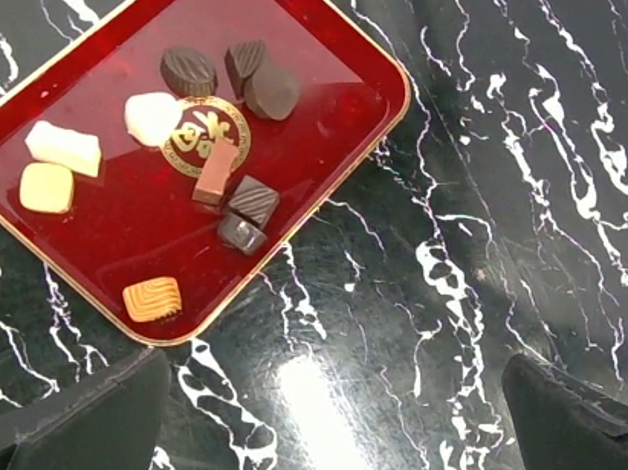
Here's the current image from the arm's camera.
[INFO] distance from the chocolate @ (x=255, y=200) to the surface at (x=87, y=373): 13.5 centimeters
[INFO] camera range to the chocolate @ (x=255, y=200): 35.5 centimeters
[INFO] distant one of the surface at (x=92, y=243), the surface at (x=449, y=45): The surface at (x=449, y=45)
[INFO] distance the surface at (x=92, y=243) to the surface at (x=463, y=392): 24.0 centimeters
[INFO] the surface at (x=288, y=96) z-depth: 37.8 centimeters
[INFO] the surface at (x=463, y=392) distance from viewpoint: 36.3 centimeters
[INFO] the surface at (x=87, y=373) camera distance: 32.7 centimeters
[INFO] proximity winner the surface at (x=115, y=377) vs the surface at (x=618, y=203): The surface at (x=115, y=377)
